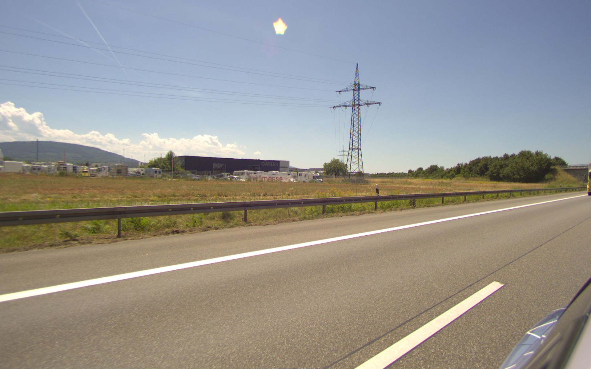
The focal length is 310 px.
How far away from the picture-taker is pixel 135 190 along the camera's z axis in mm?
17454

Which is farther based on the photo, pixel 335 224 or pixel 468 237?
pixel 335 224

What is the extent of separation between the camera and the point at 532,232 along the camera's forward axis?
8870 mm

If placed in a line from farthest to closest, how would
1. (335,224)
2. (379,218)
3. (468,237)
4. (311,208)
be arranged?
(311,208)
(379,218)
(335,224)
(468,237)

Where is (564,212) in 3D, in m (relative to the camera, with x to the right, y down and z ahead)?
(13.08, 1.43, 14.63)

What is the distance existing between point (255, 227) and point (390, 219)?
214 inches

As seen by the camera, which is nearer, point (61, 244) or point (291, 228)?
point (61, 244)

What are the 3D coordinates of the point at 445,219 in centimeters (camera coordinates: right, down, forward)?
(593, 142, 1180)

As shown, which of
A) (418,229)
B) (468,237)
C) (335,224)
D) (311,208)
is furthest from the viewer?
(311,208)

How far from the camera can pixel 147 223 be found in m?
10.6

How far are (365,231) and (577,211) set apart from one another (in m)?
12.8

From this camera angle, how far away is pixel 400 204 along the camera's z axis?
18154 millimetres

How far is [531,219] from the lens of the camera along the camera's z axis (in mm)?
12000

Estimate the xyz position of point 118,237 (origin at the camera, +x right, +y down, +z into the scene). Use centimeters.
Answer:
(-439, 137, 774)

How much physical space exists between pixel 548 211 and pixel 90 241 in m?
19.0

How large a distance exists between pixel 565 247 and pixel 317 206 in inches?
398

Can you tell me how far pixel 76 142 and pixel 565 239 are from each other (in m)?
10.3

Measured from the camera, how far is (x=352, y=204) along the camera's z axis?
681 inches

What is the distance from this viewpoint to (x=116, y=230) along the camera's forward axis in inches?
334

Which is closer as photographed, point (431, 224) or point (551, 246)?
point (551, 246)

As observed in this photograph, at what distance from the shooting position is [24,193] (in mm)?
12938

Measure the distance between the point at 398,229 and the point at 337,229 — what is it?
1.87 m

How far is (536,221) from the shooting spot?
11.3 metres
